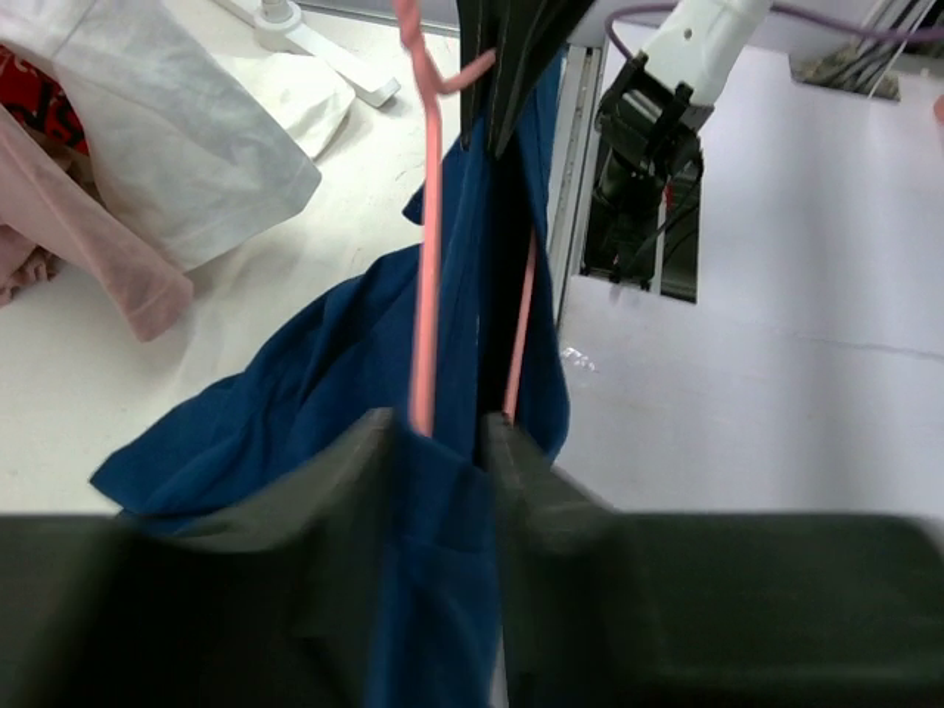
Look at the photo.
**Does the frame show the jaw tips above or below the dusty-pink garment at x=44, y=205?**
In the frame, the jaw tips are below the dusty-pink garment at x=44, y=205.

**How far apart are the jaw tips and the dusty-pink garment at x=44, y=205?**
I estimate 34.2 centimeters.

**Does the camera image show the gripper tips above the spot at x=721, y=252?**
No.

